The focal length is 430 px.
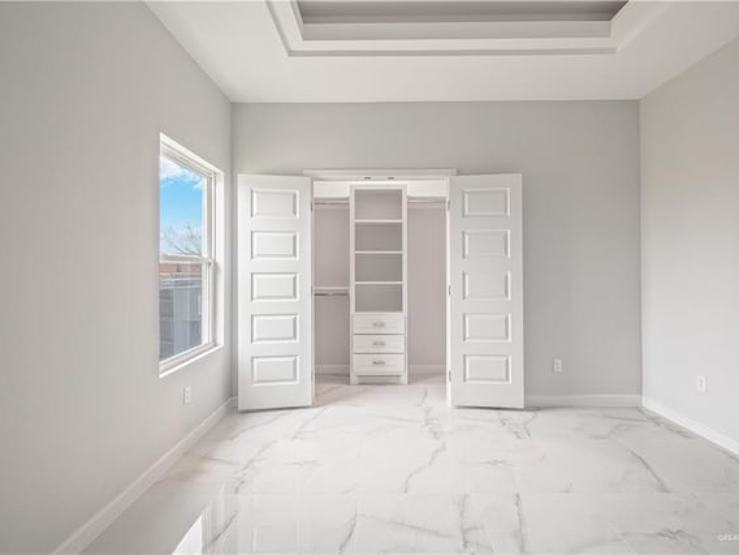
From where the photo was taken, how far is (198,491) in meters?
2.48

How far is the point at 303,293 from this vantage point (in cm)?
399

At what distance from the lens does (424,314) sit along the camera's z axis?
5.53 m

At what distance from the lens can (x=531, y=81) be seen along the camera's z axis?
3.60 meters

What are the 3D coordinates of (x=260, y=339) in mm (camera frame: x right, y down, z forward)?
(-983, 561, 3950)

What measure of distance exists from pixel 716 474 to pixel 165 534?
314 cm

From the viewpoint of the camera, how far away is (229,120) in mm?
4052

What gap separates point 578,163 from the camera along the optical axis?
4.00 metres

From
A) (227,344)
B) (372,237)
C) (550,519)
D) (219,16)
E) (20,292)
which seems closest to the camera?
(20,292)

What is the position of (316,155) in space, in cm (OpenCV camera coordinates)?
(-49, -115, 410)

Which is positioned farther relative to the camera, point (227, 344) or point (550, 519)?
point (227, 344)

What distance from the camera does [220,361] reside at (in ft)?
12.5

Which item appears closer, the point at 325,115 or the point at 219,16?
the point at 219,16

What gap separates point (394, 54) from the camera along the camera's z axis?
318 cm

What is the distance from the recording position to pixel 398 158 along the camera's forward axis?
13.4 feet

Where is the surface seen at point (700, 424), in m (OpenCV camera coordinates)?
(2.53, 1.12, 3.27)

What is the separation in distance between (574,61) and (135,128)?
3.09 metres

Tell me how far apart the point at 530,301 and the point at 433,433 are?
1553 mm

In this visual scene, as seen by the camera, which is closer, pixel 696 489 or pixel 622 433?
pixel 696 489

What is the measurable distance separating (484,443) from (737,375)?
1789 mm

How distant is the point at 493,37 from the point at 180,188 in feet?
8.25

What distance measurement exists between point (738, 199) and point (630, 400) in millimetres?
1980

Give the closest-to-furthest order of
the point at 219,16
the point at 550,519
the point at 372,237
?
the point at 550,519
the point at 219,16
the point at 372,237
